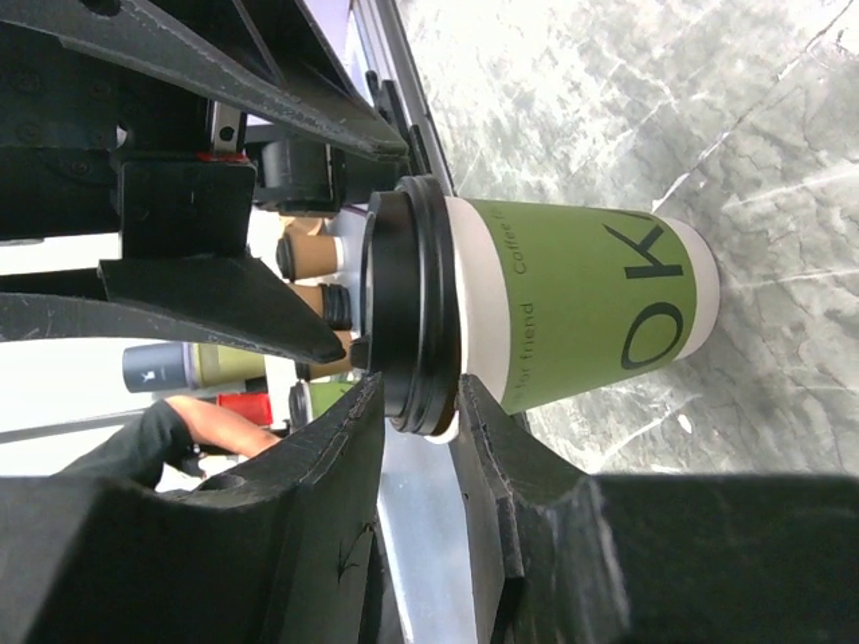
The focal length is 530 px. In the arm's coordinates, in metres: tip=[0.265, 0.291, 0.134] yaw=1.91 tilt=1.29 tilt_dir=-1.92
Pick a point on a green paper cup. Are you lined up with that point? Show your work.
Green paper cup: pixel (577, 315)
Going straight down, the gripper lands at: (498, 374)
Error right in the image ≈ 0.004 m
Error up in the image ≈ 0.017 m
Image right, in the arm's axes = (cos(yaw), sin(yaw)) = (cos(1.91), sin(1.91)) = (-0.333, 0.943)
Image up, in the arm's axes = (-sin(yaw), cos(yaw)) = (-0.943, -0.333)
Move = error right × image right + error up × image up = 0.004 × (-0.333, 0.943) + 0.017 × (-0.943, -0.333) = (-0.017, -0.002) m
New position = tip + move = (0.265, 0.291) + (-0.017, -0.002) = (0.248, 0.289) m
Distance to move = √((-0.017)² + (-0.002)²) = 0.017 m
Lined up (within 0.02 m)? 0.017 < 0.02, so yes
